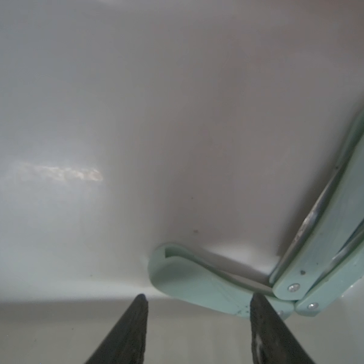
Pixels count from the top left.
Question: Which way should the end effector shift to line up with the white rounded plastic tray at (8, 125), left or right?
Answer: Left

